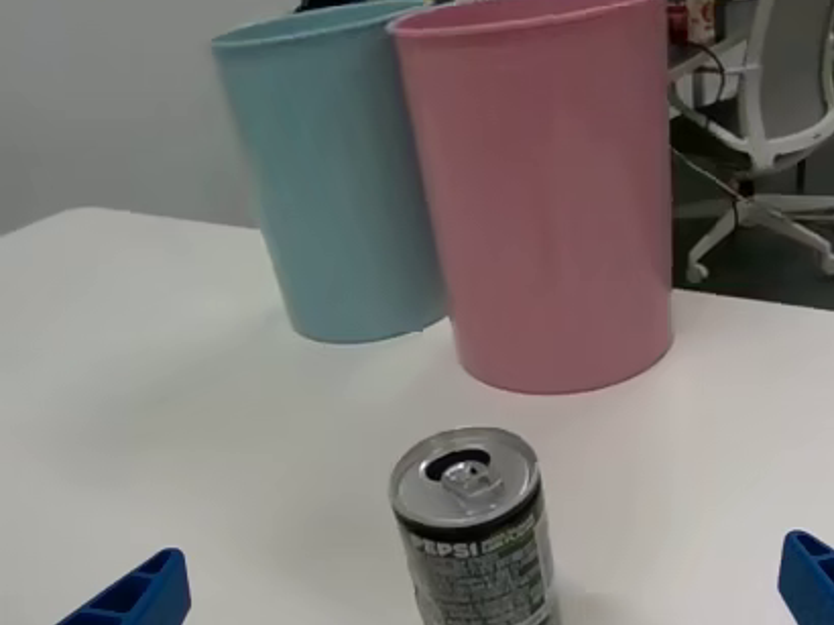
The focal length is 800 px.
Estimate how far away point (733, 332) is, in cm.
53.8
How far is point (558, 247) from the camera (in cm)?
45.1
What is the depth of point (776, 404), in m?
0.459
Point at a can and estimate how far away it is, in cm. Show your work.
Pixel: (485, 579)
Edges: (415, 595), (551, 559)
Apparent size = sqrt((551 - 415)^2 + (595 - 559)^2) = 141 px
Actual size ≈ 4.9 cm
Depth = focal length * actual size / apparent size = 800 * 4.9 / 141 = 27.8 cm
